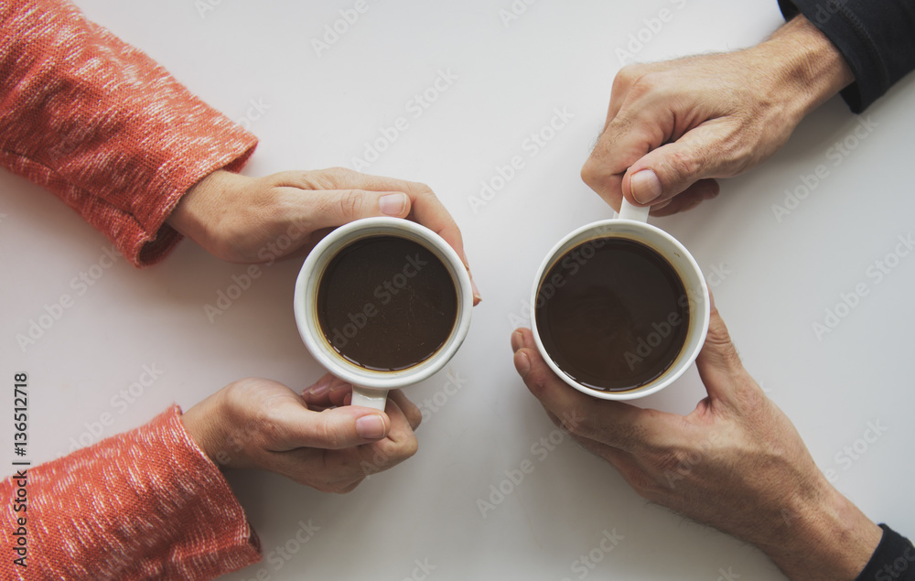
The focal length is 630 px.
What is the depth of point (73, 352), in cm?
40.1
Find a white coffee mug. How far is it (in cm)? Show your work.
Position in the image: (679, 263)
Endpoints: (624, 199), (664, 386)
Apparent size = sqrt((664 - 624)^2 + (386 - 199)^2) = 191 px
True size: about 9.4 cm
Depth = focal length * true size / apparent size = 630 * 9.4 / 191 = 31.0 cm
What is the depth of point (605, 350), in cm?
33.2
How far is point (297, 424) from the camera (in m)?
0.320
